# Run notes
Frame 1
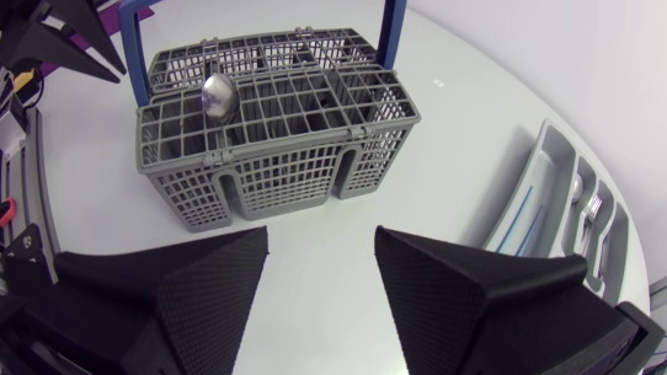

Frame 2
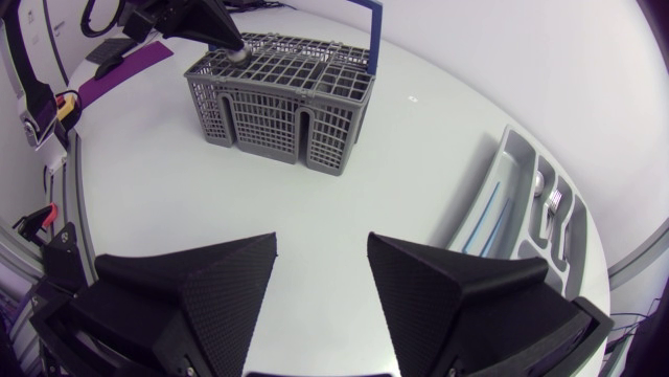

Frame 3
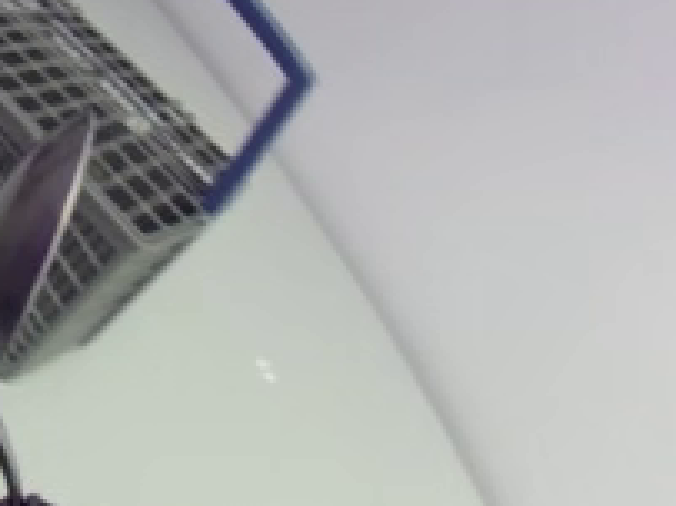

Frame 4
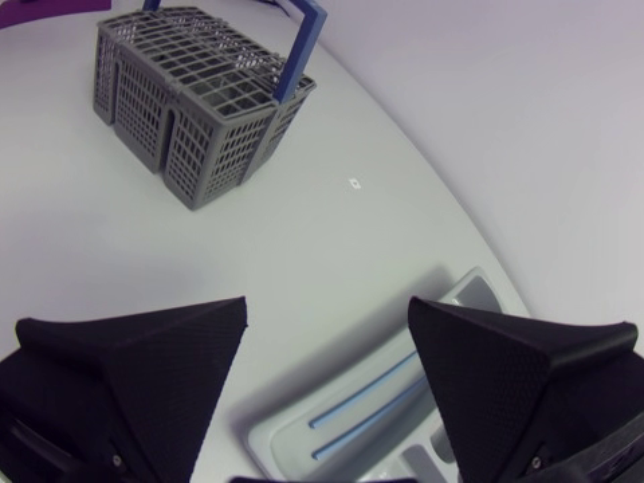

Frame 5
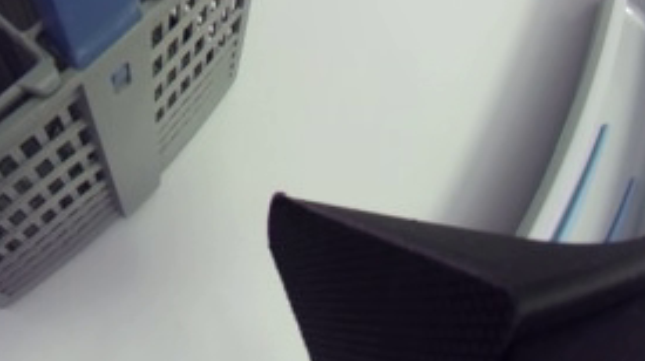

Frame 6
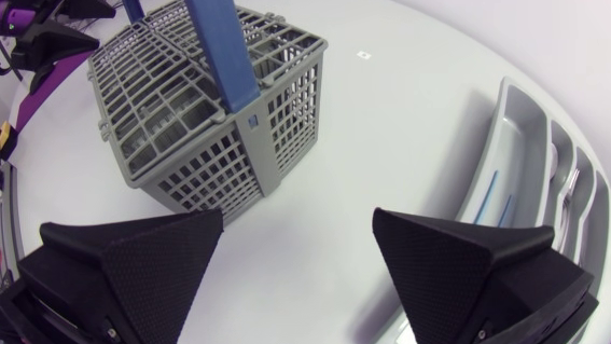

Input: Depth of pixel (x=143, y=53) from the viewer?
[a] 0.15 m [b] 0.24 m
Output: [a]
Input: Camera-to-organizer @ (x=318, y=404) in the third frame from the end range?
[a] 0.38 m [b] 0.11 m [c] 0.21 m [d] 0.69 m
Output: [c]
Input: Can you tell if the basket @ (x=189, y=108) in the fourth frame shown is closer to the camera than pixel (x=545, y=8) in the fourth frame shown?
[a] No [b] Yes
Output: [b]
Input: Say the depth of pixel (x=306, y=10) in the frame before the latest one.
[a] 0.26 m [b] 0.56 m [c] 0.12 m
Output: [a]
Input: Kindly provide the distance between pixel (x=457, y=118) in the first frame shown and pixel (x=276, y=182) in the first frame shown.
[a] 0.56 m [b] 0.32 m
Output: [b]
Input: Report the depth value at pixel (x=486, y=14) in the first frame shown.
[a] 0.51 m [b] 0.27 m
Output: [a]
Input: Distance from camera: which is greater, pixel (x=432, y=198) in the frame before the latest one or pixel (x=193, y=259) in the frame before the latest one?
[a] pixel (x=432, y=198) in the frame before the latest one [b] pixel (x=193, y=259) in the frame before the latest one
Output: [a]
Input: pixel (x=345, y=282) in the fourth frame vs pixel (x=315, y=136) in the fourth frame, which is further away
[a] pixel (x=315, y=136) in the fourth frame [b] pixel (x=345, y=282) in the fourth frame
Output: [a]
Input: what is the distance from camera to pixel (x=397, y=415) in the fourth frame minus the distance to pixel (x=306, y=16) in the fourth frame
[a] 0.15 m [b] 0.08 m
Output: [b]
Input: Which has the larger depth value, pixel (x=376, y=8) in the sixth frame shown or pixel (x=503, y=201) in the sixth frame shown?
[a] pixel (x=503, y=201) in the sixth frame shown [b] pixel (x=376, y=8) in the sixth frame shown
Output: [b]
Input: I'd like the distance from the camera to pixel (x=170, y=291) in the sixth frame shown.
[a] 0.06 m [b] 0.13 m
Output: [a]
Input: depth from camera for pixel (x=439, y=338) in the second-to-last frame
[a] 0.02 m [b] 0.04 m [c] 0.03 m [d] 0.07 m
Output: [d]
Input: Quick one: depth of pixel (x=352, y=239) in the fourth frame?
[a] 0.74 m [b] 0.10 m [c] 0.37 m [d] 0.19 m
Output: [c]
